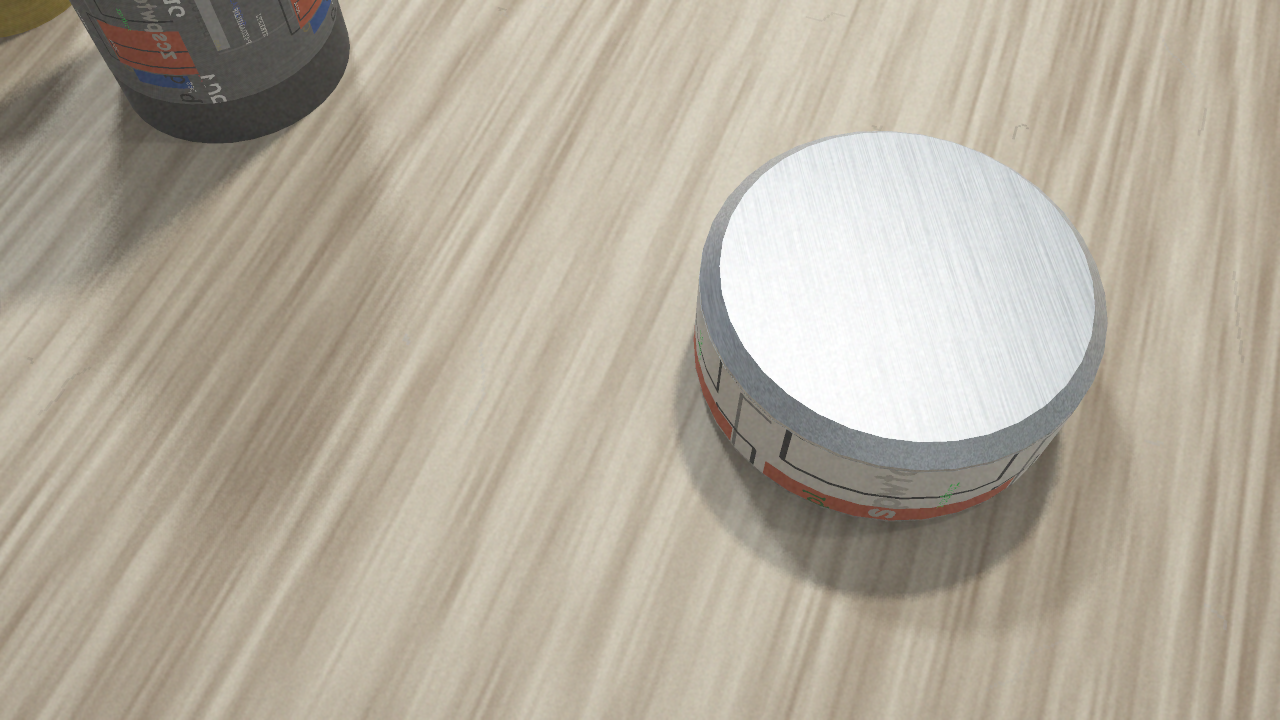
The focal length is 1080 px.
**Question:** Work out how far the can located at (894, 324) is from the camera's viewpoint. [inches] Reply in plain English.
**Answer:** By my estimate, the can located at (894, 324) is 8.5 inches from the camera.

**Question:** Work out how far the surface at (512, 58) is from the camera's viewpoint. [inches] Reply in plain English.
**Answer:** By my estimate, the surface at (512, 58) is 11.9 inches from the camera.

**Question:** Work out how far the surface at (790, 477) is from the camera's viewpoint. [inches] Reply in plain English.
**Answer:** By my estimate, the surface at (790, 477) is 8.9 inches from the camera.

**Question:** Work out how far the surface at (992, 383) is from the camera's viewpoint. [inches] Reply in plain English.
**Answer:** By my estimate, the surface at (992, 383) is 8.3 inches from the camera.

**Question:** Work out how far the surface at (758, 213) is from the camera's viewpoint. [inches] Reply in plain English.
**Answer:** By my estimate, the surface at (758, 213) is 9.1 inches from the camera.

